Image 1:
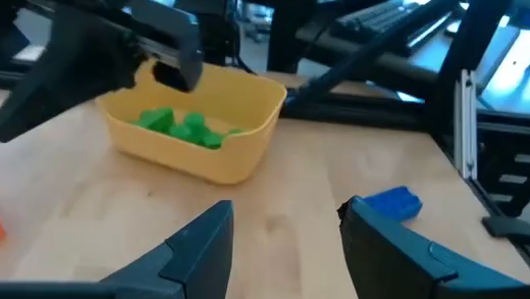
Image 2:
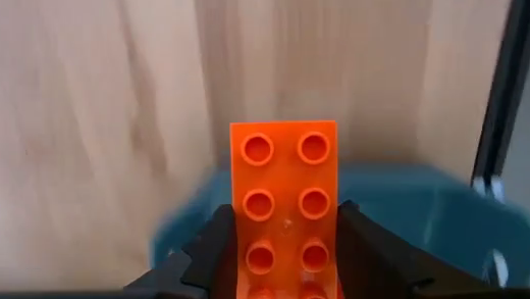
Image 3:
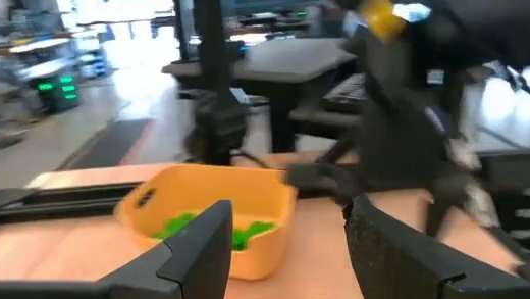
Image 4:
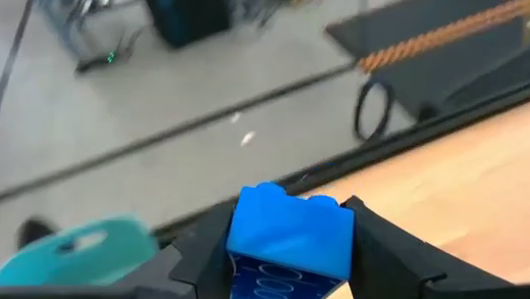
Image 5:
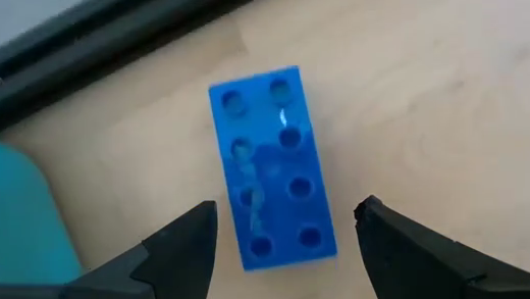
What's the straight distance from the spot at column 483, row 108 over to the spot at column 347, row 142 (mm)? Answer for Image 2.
95 millimeters
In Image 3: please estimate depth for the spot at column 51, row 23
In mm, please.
4663 millimeters
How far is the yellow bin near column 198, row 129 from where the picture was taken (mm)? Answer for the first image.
398 millimeters
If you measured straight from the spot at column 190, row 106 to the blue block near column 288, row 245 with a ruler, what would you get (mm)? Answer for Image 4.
1849 millimeters
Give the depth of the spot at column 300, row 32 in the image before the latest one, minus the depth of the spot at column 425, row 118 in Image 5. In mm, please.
2081 millimeters
